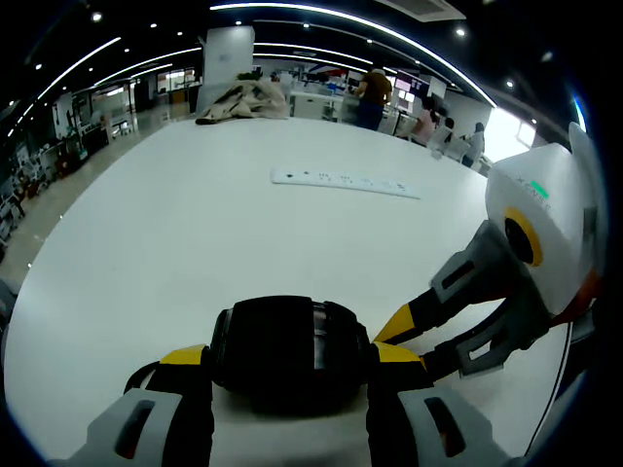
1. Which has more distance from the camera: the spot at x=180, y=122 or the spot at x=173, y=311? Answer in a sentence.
The spot at x=180, y=122 is farther.
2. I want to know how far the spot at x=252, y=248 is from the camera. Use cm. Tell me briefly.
21.6 centimeters.
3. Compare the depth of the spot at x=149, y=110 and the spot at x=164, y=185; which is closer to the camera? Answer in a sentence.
It looks like the spot at x=164, y=185 is nearer.
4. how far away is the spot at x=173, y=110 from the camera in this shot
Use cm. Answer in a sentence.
I'd estimate 366.9 centimeters.
